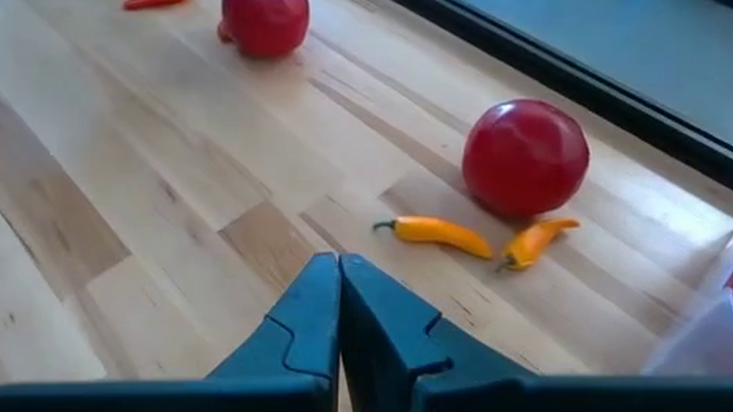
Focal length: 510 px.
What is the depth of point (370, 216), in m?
0.31
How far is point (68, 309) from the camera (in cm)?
26.1
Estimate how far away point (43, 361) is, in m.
0.24
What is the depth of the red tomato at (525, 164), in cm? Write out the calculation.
Real span ~ 6.6 cm
Edges: (525, 101), (525, 216)
Span in the image = 216 - 101 = 115 px
Depth = focal length * real span / span in the image = 510 * 6.6 / 115 = 29.3 cm
